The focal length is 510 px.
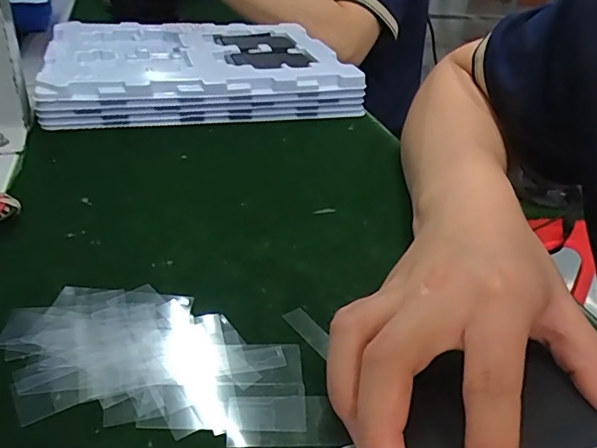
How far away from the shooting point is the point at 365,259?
0.951ft

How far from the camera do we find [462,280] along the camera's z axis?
0.202m

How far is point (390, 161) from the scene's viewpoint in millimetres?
384

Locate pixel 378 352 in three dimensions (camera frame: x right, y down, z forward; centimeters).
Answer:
(2.9, 4.5, 18.1)

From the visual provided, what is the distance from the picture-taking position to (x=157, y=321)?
235 millimetres

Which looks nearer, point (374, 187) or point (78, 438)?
point (78, 438)

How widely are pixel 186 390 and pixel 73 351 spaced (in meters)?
0.053

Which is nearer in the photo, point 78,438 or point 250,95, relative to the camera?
point 78,438

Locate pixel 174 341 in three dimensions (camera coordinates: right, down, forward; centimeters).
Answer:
(-5.5, 5.2, 22.7)

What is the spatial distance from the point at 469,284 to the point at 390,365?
48 millimetres

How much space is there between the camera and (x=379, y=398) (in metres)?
0.175

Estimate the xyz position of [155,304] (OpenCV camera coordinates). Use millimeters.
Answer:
(-68, 38, 244)

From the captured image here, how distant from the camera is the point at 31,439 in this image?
18.4 centimetres

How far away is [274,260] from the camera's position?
28.5cm

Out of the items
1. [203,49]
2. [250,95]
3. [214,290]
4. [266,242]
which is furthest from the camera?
[203,49]

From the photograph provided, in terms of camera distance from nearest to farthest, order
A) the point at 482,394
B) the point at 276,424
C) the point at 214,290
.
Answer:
the point at 482,394 → the point at 276,424 → the point at 214,290

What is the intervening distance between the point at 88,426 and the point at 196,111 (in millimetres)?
294

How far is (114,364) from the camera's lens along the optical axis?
213mm

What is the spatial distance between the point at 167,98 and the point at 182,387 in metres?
0.275

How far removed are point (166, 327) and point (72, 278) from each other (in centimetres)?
6.0

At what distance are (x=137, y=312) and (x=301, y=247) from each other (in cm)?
10.0

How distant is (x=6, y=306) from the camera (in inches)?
9.24

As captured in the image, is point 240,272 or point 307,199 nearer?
point 240,272
